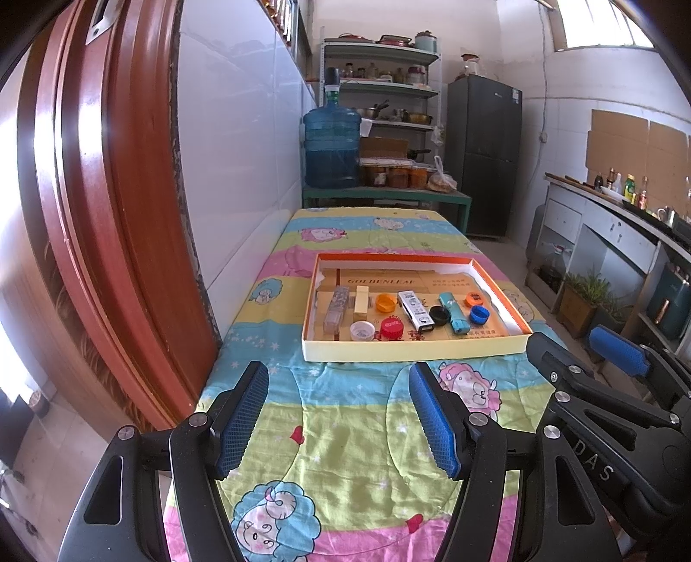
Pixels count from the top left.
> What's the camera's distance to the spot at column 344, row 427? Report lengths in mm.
228 mm.
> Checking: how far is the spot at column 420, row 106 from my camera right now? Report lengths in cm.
194.1 cm.
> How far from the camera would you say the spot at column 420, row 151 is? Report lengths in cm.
194.4 cm.
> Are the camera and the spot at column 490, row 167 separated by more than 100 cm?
Yes.
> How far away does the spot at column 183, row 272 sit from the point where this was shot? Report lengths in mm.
236 mm.
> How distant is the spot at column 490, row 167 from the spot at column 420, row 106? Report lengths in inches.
34.3 in.
